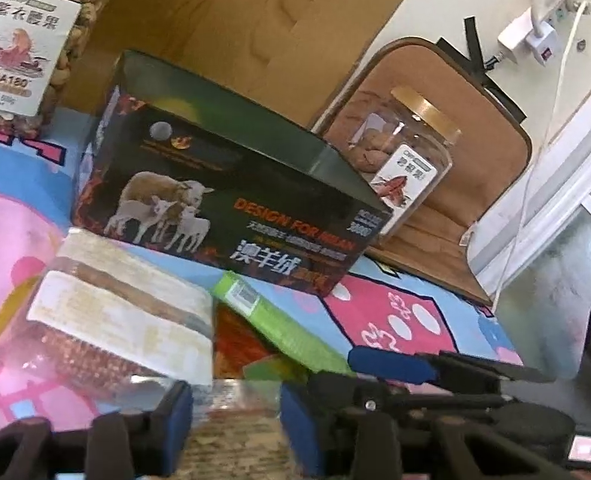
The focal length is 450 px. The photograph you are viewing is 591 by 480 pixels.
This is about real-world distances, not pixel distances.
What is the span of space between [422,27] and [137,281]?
450 millimetres

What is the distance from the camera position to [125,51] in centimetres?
27.5

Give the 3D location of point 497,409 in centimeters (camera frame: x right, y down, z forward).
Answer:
(9.5, 7.4, 17.9)

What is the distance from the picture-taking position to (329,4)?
42.2cm

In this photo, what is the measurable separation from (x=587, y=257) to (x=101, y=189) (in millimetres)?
687

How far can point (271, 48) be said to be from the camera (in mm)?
438

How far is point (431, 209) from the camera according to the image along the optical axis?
2.168 feet

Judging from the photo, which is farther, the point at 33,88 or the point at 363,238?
the point at 363,238

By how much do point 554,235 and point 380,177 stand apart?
0.402 m

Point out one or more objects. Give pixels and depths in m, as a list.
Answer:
- dark open box [225, 192]: 0.256 m
- wall plug [531, 32]: 0.447 m

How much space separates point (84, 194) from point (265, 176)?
0.104m

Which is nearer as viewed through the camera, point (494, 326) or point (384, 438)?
point (384, 438)

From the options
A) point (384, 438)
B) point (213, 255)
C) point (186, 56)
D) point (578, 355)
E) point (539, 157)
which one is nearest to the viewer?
point (384, 438)

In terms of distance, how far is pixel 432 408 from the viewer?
0.589ft

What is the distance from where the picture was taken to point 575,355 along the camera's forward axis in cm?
57.2

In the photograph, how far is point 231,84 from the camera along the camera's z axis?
45.1cm

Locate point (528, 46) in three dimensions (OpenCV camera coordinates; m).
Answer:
(0.301, -0.250, 0.474)

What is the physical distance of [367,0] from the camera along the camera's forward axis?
16.88 inches
